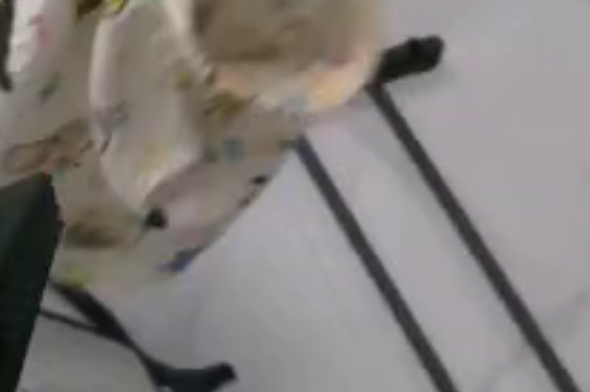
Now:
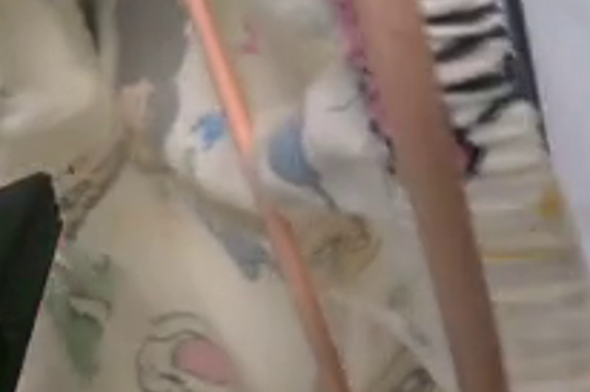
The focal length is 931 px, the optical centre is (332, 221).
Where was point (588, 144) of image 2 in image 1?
[537, 255]
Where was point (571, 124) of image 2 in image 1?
[514, 242]
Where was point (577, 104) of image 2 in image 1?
[512, 223]
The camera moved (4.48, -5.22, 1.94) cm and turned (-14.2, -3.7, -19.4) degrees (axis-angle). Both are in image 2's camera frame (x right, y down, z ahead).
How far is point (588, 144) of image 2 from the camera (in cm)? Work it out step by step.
Match in image 1: (537, 255)
Lens distortion: small
Corrected for the turn = (537, 255) rotated by (14.2, 3.7, 19.4) degrees = (619, 104)
Parallax in y = 104 − 144 = -40 px
Pixels from centre = 104 − 221 = -117 px
Depth = (focal length × move down − pixels from centre × move ahead) / parallax = (931 × (-5.22) − (-117) × 1.94) / (-40) = (-4859.82 − (-226.98)) / (-40) = -4632.84 / (-40) = 115.8 cm
